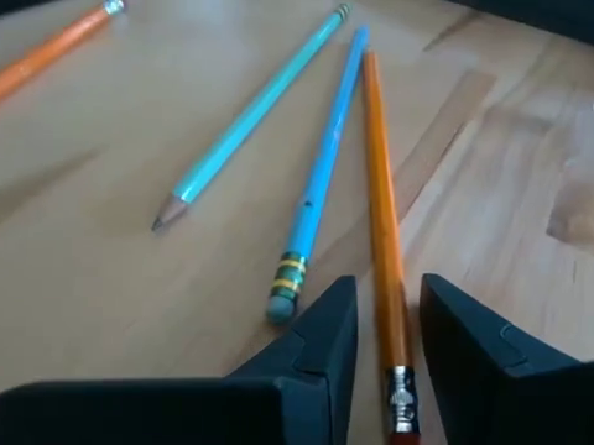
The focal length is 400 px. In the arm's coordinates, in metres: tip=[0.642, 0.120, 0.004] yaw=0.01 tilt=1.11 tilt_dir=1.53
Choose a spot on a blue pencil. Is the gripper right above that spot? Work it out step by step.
Blue pencil: pixel (323, 161)
Going straight down, the gripper lands at: (386, 291)
Error right in the picture ≈ -0.019 m
Error up in the picture ≈ 0.052 m
Picture right, in the arm's axes = (cos(yaw), sin(yaw)) = (cos(0.01), sin(0.01)) = (1.000, 0.010)
Picture up, in the arm's axes = (-sin(yaw), cos(yaw)) = (-0.010, 1.000)
Move = error right × picture right + error up × picture up = -0.019 × (1.000, 0.010) + 0.052 × (-0.010, 1.000) = (-0.020, 0.052) m
Goal = tip + move = (0.642, 0.120) + (-0.020, 0.052) = (0.622, 0.172) m
Length of the move = √((-0.020)² + 0.052²) = 0.056 m
Lined up (within 0.02 m)? 0.056 ≥ 0.02, so no
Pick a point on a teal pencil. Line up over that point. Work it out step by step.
Teal pencil: pixel (254, 118)
Going straight down, the gripper lands at: (386, 291)
Error right in the picture ≈ -0.047 m
Error up in the picture ≈ 0.074 m
Picture right, in the arm's axes = (cos(yaw), sin(yaw)) = (cos(0.01), sin(0.01)) = (1.000, 0.010)
Picture up, in the arm's axes = (-sin(yaw), cos(yaw)) = (-0.010, 1.000)
Move = error right × picture right + error up × picture up = -0.047 × (1.000, 0.010) + 0.074 × (-0.010, 1.000) = (-0.048, 0.074) m
Goal = tip + move = (0.642, 0.120) + (-0.048, 0.074) = (0.594, 0.194) m
Length of the move = √((-0.048)² + 0.074²) = 0.088 m
Lined up to begin with (within 0.02 m)? 0.088 ≥ 0.02, so no
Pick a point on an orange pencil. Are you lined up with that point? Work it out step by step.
Orange pencil: pixel (378, 210)
Going straight down, the gripper lands at: (386, 291)
Error right in the picture ≈ -0.001 m
Error up in the picture ≈ 0.029 m
Picture right, in the arm's axes = (cos(yaw), sin(yaw)) = (cos(0.01), sin(0.01)) = (1.000, 0.010)
Picture up, in the arm's axes = (-sin(yaw), cos(yaw)) = (-0.010, 1.000)
Move = error right × picture right + error up × picture up = -0.001 × (1.000, 0.010) + 0.029 × (-0.010, 1.000) = (-0.001, 0.029) m
Goal = tip + move = (0.642, 0.120) + (-0.001, 0.029) = (0.641, 0.149) m
Length of the move = √((-0.001)² + 0.029²) = 0.029 m
Lined up (within 0.02 m)? 0.029 ≥ 0.02, so no
